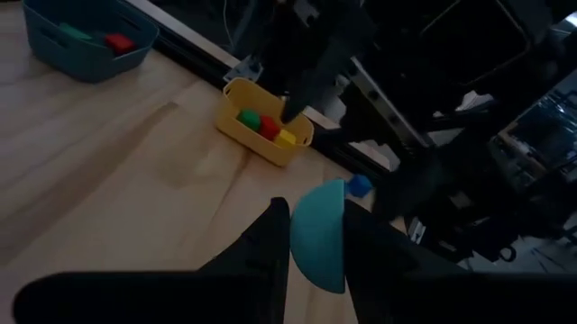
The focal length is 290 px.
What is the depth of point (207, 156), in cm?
39.3
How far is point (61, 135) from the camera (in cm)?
29.4
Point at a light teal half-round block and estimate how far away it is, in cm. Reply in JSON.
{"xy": [315, 236], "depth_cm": 8.8}
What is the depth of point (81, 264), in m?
0.225
